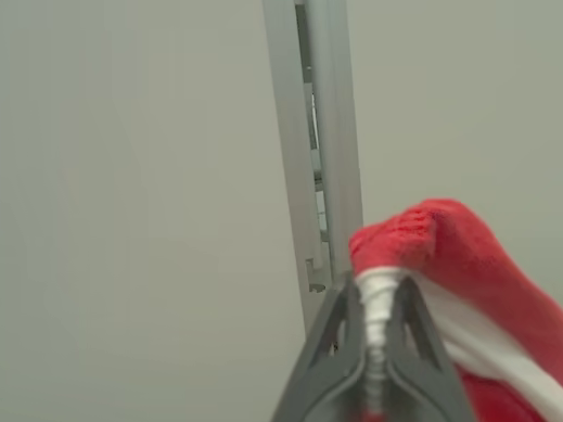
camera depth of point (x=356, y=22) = 52 centimetres
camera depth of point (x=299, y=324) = 54 centimetres
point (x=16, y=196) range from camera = 44 centimetres
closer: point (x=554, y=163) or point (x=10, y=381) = point (x=10, y=381)
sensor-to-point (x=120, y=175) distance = 46 centimetres
